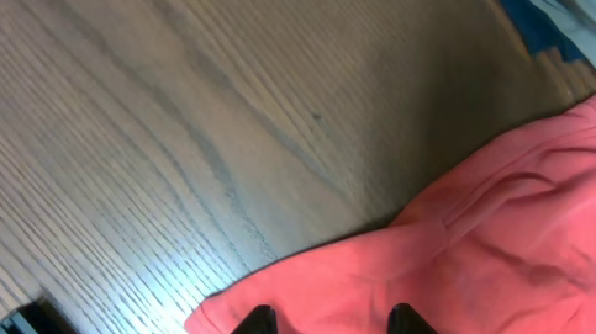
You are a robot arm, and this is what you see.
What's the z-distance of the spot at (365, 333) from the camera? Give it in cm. 28.0 cm
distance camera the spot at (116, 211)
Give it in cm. 29.1 cm
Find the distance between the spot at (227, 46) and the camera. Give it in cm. 30.4 cm
